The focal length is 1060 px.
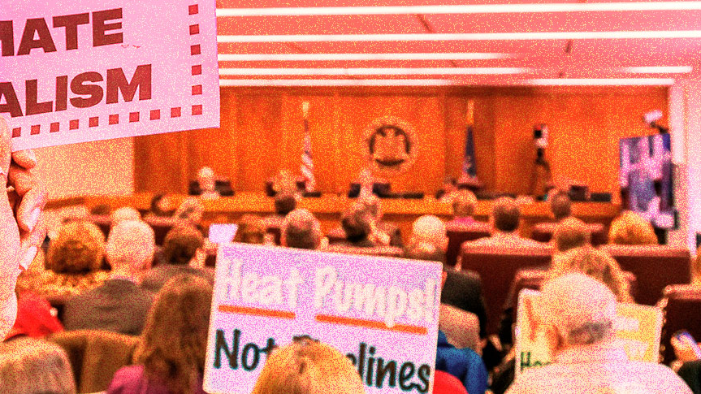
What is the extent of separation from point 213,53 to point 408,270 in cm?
211

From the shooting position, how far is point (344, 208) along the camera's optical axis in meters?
15.5

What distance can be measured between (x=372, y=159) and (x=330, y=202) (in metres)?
4.59

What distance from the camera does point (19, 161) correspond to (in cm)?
102

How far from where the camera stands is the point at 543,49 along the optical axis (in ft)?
44.1

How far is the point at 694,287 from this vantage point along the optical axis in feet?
17.4

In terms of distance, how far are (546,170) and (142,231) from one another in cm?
1615

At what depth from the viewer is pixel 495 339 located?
646cm

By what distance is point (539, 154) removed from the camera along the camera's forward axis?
20428 mm

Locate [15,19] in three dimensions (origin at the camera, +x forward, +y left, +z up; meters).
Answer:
(1.07, 0.34, 0.18)

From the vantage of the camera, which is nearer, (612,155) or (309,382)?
(309,382)

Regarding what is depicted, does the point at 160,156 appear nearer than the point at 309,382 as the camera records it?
No

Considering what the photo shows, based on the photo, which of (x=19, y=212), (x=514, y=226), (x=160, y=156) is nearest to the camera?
(x=19, y=212)

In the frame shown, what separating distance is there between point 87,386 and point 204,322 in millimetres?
753

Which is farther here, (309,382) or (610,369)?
(610,369)

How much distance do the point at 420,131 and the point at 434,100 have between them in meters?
0.64

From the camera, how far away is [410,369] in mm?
3048

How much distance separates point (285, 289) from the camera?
10.4ft

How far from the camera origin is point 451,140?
2056 cm

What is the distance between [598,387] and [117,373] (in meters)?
1.43

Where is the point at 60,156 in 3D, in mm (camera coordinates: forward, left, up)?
(16614, 4607, 646)

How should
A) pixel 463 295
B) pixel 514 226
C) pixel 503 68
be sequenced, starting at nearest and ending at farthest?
pixel 463 295 < pixel 514 226 < pixel 503 68

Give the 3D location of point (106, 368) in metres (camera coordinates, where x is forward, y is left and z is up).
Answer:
(3.75, 0.87, -0.61)
